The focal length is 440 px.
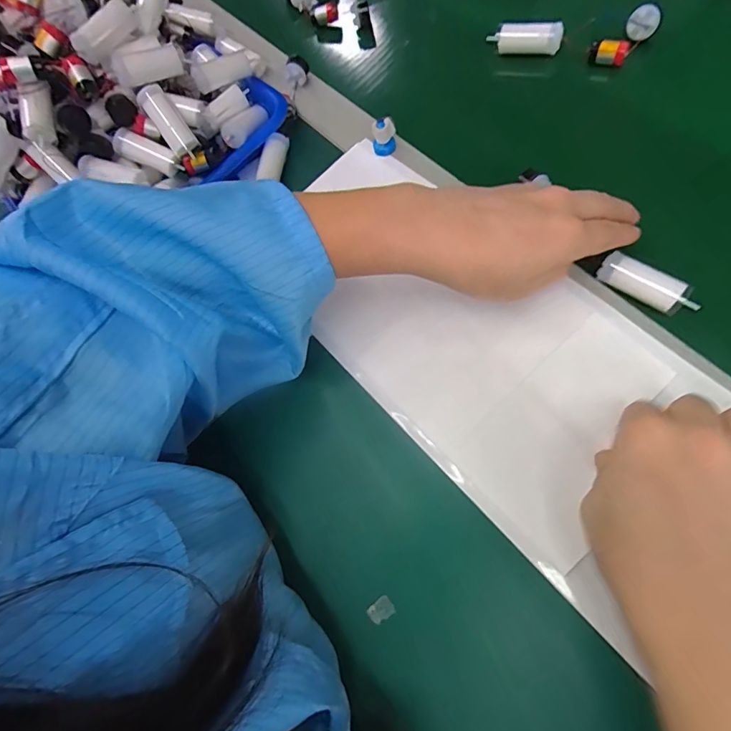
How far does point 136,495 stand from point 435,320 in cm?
20.6

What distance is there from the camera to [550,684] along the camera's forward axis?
0.265 metres

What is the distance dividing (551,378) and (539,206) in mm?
106

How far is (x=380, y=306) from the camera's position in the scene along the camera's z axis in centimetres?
31.5

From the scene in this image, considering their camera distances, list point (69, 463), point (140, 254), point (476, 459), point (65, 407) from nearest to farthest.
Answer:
point (69, 463) → point (65, 407) → point (140, 254) → point (476, 459)

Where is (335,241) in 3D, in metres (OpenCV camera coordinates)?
(-0.016, -0.068, 0.239)

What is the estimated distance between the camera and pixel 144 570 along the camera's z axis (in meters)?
0.176

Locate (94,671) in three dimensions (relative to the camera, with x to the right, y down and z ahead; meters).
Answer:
(-0.093, 0.106, 0.152)

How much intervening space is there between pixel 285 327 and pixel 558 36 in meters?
0.335

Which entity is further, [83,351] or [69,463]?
[83,351]

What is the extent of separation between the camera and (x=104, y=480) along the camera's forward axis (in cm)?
18.6

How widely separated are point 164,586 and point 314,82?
43.7cm

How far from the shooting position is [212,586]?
0.707ft

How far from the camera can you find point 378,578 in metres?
0.304

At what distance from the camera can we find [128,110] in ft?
1.118

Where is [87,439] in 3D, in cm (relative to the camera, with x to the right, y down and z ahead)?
(-13.0, 3.4, 20.5)

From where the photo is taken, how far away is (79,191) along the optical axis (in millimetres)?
229

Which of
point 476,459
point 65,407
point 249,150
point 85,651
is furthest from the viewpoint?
point 249,150

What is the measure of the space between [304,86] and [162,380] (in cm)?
33.6

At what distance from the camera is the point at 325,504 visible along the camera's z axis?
1.051 feet

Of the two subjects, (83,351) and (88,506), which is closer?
(88,506)

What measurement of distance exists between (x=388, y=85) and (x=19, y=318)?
0.550 metres

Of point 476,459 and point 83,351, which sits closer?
point 83,351
